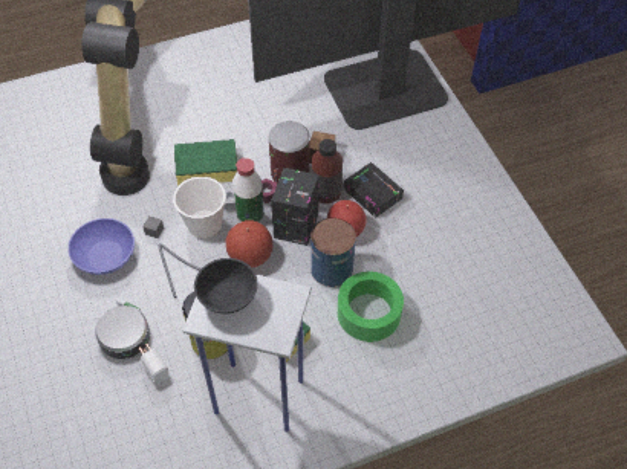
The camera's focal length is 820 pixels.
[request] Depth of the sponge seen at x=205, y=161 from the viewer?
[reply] 1.53 m
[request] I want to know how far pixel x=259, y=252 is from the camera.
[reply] 1.39 m
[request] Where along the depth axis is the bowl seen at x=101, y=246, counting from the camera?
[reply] 1.46 m
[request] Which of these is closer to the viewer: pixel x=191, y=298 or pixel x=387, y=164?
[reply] pixel x=191, y=298
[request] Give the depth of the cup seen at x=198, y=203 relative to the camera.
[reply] 1.49 m
